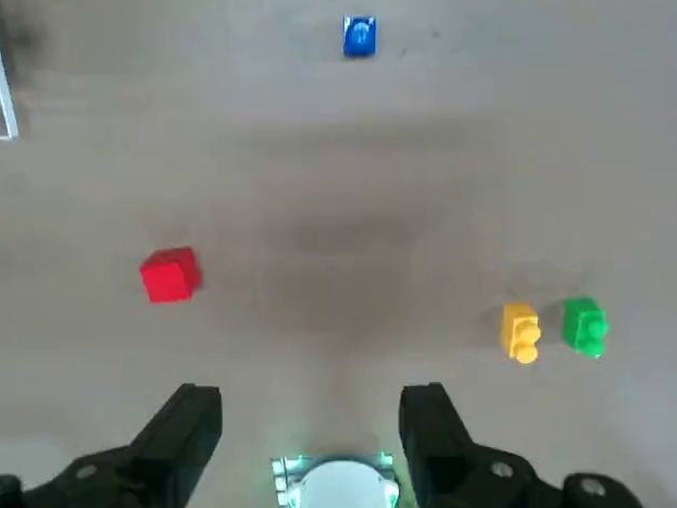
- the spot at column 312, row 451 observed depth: 676 millimeters
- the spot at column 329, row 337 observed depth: 586 millimeters
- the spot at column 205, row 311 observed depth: 565 millimeters
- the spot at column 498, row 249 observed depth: 535 millimeters
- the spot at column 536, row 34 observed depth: 437 millimeters
